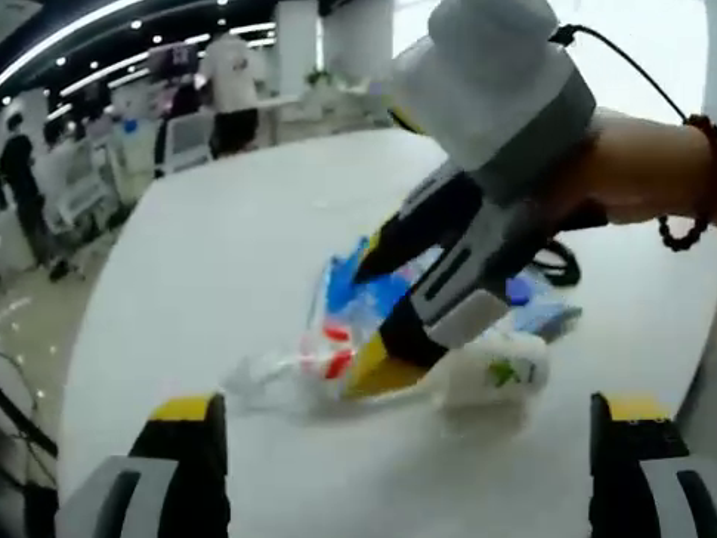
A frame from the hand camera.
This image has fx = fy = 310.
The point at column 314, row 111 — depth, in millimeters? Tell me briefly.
Depth: 2714 millimeters.
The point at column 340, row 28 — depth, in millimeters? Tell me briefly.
Depth: 4673 millimeters.
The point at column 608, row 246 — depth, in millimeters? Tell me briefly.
Depth: 391 millimeters.
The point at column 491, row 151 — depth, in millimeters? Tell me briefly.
Depth: 93 millimeters.
